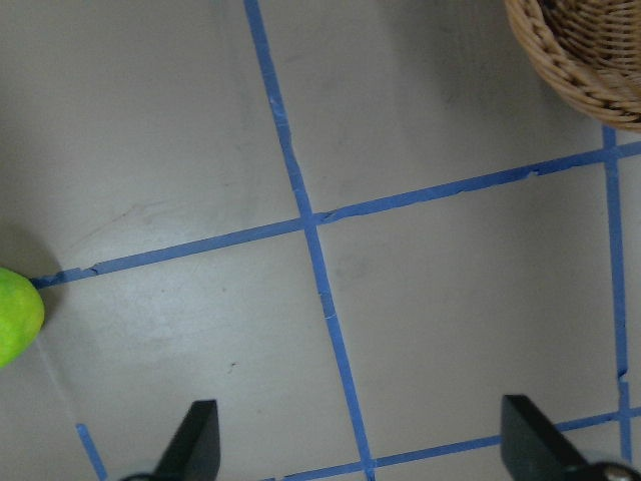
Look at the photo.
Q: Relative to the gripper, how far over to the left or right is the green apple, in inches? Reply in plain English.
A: Estimate: 9.5 in left.
